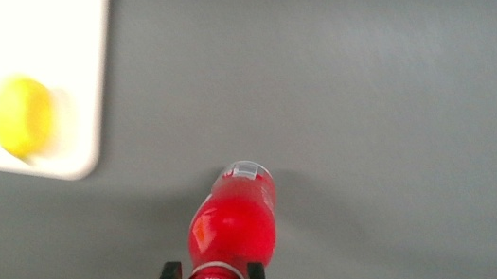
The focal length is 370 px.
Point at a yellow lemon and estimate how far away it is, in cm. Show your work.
Location: (21, 117)
Edges: (22, 77), (22, 157)
Size in the image = 157 - 77 = 80 px
Physical size ≈ 7.8 cm
Distance from the camera = focal length × physical size / size in the image = 370 × 7.8 / 80 = 36.1 cm
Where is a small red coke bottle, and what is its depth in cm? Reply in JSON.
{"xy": [232, 234], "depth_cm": 18.0}
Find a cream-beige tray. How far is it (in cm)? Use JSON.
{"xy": [66, 43], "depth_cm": 37.3}
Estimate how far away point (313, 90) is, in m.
0.357
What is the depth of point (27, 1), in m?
0.372
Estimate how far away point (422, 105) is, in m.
0.349
